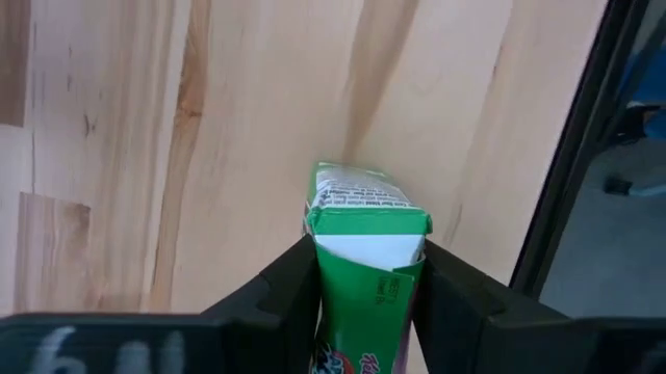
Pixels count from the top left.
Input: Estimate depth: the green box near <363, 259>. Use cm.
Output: It's 8 centimeters away.
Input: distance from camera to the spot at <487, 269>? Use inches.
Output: Around 9 inches.
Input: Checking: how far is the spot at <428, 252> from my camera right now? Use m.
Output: That's 0.09 meters.
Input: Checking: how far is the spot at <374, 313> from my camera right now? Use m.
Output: It's about 0.08 meters away.
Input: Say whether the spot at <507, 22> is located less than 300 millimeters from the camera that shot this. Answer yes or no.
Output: yes
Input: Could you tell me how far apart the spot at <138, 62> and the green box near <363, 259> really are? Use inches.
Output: I get 7 inches.
